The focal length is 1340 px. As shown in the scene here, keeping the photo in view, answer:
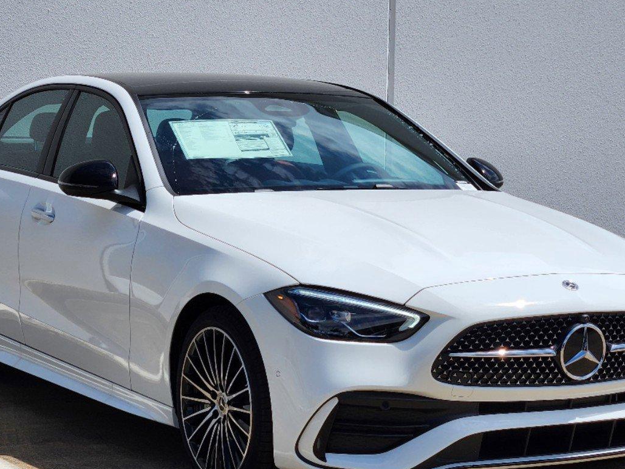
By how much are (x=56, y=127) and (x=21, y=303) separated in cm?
88

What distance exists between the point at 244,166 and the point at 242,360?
1.22 metres

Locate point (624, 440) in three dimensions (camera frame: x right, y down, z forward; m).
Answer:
(1.17, 0.78, 5.01)

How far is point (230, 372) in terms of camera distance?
4.96 m

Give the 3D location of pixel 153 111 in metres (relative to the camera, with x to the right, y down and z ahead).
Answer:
(-0.71, -0.55, 6.01)

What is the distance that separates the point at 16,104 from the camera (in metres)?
7.10

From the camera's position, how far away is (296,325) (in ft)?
15.2

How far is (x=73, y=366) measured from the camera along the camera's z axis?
5980mm

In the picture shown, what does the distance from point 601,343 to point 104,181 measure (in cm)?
214

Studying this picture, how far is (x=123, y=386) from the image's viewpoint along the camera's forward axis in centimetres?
562

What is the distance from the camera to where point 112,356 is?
18.5 ft

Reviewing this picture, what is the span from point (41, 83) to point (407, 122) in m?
1.91

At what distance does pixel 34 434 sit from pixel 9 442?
7.2 inches

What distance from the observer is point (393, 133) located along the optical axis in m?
6.69

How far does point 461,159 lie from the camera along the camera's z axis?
664 cm

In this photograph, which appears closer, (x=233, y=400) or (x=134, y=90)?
(x=233, y=400)

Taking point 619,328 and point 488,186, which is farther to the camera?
point 488,186

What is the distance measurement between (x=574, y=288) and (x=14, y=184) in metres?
2.95

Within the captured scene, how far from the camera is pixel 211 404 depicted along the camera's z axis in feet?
16.7

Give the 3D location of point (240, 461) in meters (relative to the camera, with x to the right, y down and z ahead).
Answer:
(-0.27, 0.85, 4.97)

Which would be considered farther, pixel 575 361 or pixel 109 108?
pixel 109 108
